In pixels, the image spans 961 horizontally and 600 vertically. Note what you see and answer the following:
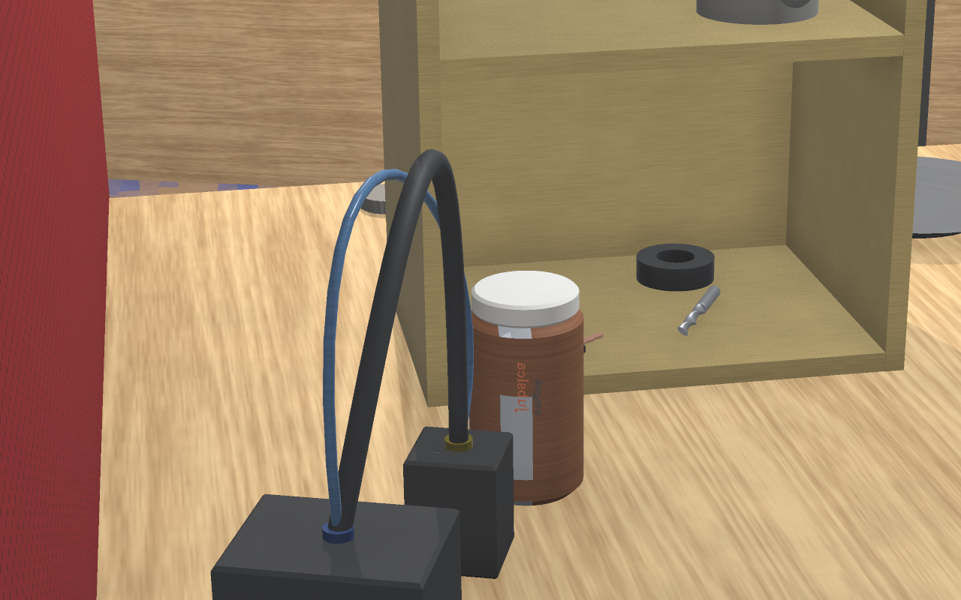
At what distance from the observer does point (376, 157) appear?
13.429ft

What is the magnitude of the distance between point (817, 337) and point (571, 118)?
285 millimetres

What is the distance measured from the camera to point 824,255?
1.62m

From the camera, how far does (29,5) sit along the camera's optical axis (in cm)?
98.2

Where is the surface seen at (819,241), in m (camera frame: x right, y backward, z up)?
(0.275, -1.630, 0.048)

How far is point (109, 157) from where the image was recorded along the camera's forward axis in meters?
4.20

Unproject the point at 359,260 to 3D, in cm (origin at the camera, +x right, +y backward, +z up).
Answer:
(-10.6, -174.8, 3.4)

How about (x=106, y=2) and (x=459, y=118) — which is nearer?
(x=459, y=118)

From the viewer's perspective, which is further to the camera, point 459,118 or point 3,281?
point 459,118

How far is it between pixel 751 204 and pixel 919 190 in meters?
0.27

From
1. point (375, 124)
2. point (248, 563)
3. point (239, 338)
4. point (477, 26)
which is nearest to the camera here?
point (248, 563)

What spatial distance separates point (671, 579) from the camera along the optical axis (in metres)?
1.20

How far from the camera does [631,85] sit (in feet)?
5.42

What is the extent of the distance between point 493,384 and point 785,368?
1.003ft

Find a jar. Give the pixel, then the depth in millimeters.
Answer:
[531, 378], 1260 millimeters

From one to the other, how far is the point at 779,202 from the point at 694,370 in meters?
0.29

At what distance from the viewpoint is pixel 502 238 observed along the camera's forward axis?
168.1 centimetres

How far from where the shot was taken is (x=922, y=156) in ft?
6.61
